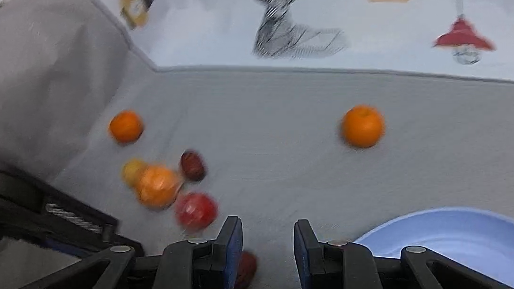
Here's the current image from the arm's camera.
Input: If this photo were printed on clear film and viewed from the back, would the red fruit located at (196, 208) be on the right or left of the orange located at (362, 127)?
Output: right
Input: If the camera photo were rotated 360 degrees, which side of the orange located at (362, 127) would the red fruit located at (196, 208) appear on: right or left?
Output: left
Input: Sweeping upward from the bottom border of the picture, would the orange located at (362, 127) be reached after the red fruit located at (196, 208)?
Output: yes
